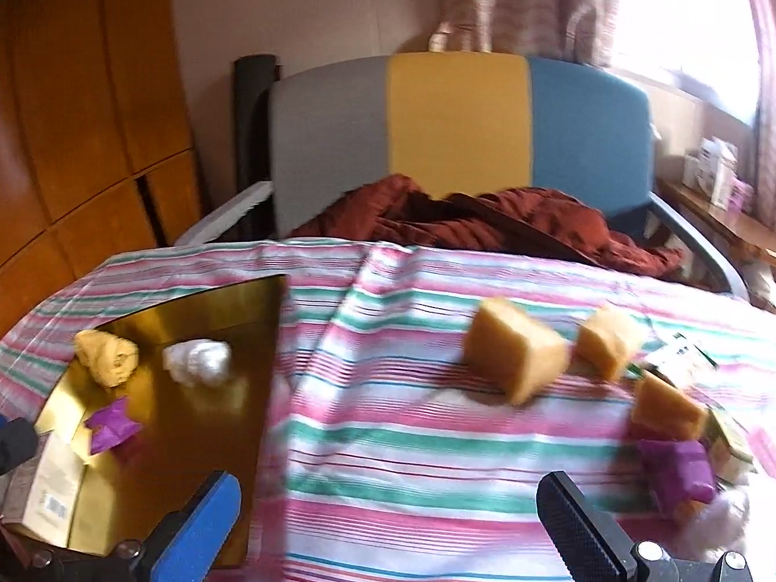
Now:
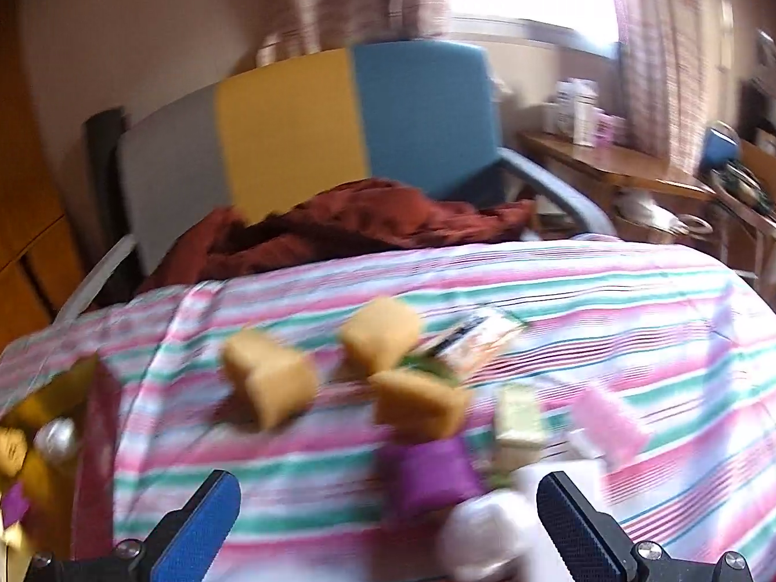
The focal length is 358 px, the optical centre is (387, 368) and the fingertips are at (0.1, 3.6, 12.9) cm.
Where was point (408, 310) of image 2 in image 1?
[631, 322]
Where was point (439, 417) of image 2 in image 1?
[692, 422]
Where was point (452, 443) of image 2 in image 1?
[700, 446]
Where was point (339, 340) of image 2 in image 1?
[569, 335]
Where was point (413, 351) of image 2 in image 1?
[636, 362]
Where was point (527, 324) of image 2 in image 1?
[712, 363]
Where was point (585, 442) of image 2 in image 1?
[760, 469]
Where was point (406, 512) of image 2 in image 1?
[677, 499]
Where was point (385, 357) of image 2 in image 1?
[622, 360]
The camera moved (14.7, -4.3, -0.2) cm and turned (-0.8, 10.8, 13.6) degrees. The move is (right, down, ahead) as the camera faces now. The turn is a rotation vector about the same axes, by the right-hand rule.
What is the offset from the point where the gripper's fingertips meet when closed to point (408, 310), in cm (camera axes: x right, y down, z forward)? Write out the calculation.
Same point in image 1: (631, 322)
Lens distortion: too large to triangulate
Depth by eye ≈ 32.6 cm
Right of the camera = (x - centre x) · depth / focal length = (408 - 387) · 32.6 / 358 = 1.9 cm
Down from the camera = (y - centre y) · depth / focal length = (310 - 368) · 32.6 / 358 = -5.3 cm
Offset = (right, down, depth) - fingertips = (1.9, -5.3, 32.6) - (0.1, 3.6, 12.9) = (1.8, -8.9, 19.7) cm
Between the fingers? no
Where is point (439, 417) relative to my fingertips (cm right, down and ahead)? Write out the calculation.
Same point in image 1: (692, 422)
Lens distortion: too large to triangulate
Depth by eye ≈ 22.3 cm
Right of the camera = (x - centre x) · depth / focal length = (439 - 387) · 22.3 / 358 = 3.2 cm
Down from the camera = (y - centre y) · depth / focal length = (417 - 368) · 22.3 / 358 = 3.1 cm
Offset = (right, down, depth) - fingertips = (3.2, 3.1, 22.3) - (0.1, 3.6, 12.9) = (3.1, -0.5, 9.4) cm
Between the fingers? no
